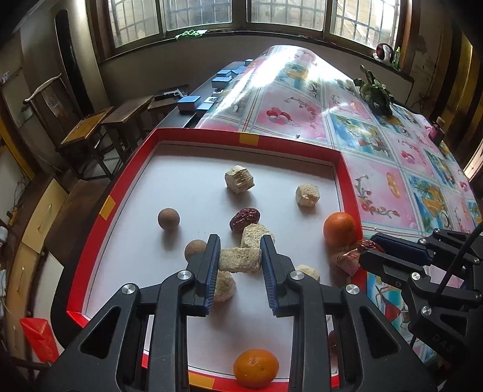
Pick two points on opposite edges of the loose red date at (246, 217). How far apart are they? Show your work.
Real span ≈ 3.1 cm
Edges: (230, 227), (258, 211)
Span in pixels = √((258 − 230)² + (227 − 211)²) = 32 px
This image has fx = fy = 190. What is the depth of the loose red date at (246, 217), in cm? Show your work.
Depth = focal length × real span / span in pixels = 190 × 3.1 / 32 = 18.4 cm
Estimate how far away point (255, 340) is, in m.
0.120
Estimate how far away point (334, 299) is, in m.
0.063
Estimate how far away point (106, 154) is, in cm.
143.8
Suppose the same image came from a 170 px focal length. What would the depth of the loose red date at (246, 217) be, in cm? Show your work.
Depth = focal length × real span / span in pixels = 170 × 3.1 / 32 = 16.5 cm
